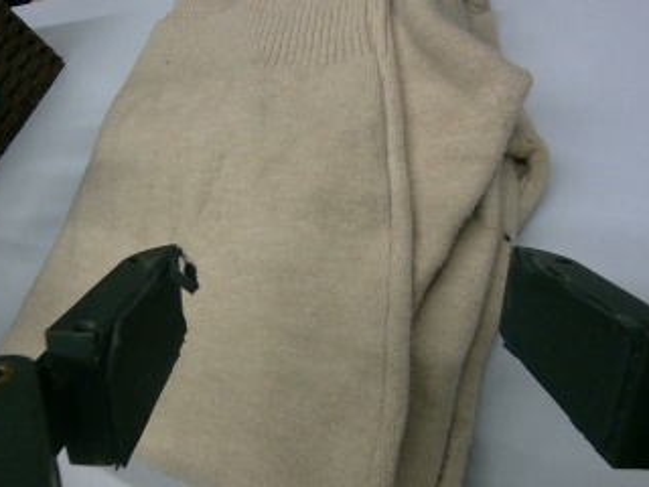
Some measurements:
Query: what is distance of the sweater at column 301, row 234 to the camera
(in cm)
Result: From the lens, the sweater at column 301, row 234 is about 16.8cm away.
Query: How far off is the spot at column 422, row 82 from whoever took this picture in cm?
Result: The depth of the spot at column 422, row 82 is 18.0cm.
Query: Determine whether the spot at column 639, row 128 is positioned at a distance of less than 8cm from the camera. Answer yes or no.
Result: No
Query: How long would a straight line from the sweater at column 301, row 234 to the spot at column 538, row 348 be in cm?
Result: The Euclidean distance from the sweater at column 301, row 234 to the spot at column 538, row 348 measures 9.9cm.
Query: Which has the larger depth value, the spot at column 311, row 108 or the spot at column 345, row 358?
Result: Measured from the camera, the farther of the spot at column 311, row 108 and the spot at column 345, row 358 is the spot at column 311, row 108.
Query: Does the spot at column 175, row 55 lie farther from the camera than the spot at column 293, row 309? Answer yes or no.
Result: Yes
